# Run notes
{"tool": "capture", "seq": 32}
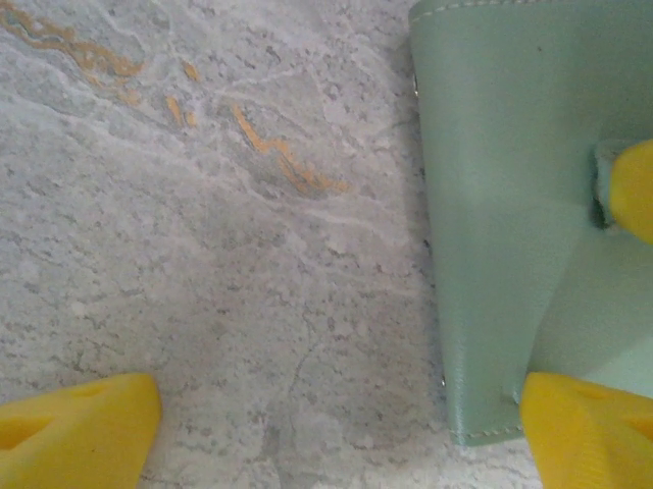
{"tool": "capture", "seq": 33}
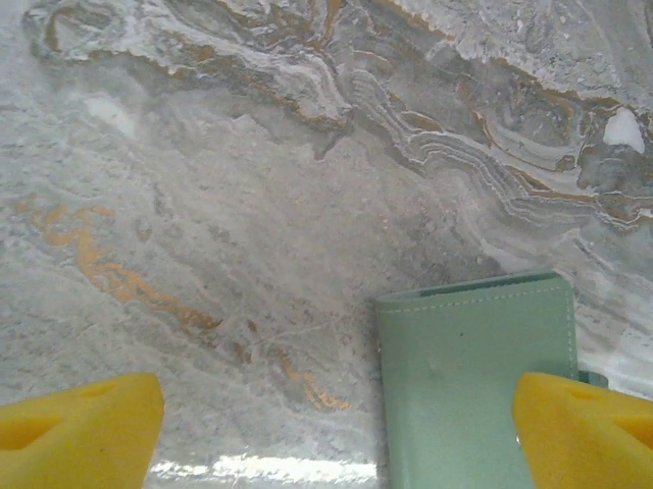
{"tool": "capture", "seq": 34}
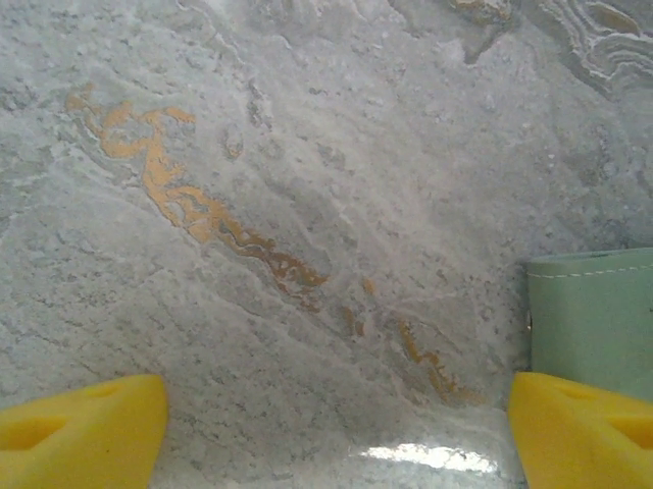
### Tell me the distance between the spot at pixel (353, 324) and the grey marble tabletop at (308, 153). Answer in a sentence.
The spot at pixel (353, 324) and the grey marble tabletop at (308, 153) are 4.4 cm apart.

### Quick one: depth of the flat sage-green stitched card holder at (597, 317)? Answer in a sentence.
The camera sees the flat sage-green stitched card holder at (597, 317) at a depth of 9.2 cm.

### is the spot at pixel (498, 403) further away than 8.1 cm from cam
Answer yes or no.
Yes

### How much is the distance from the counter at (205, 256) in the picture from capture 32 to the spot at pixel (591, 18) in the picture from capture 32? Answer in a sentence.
The counter at (205, 256) in the picture from capture 32 and the spot at pixel (591, 18) in the picture from capture 32 are 10.1 cm apart.

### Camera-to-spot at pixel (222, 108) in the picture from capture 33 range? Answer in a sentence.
The camera sees the spot at pixel (222, 108) in the picture from capture 33 at a depth of 13.5 cm.

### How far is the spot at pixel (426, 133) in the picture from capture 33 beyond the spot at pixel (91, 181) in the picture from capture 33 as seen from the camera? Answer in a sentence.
The extra depth of the spot at pixel (426, 133) in the picture from capture 33 over the spot at pixel (91, 181) in the picture from capture 33 is 2.5 cm.

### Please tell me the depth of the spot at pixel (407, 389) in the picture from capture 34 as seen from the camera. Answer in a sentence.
From where the picture was taken, the spot at pixel (407, 389) in the picture from capture 34 is about 10.3 cm away.

